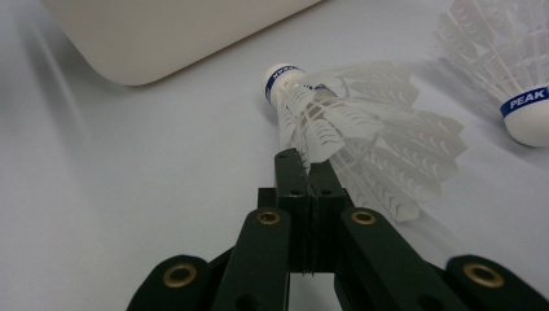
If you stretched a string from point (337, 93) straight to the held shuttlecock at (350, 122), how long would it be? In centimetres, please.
2cm

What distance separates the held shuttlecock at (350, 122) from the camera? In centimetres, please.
9cm

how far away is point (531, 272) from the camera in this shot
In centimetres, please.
10cm

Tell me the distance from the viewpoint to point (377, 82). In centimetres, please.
10cm

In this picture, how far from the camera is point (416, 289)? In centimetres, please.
5cm

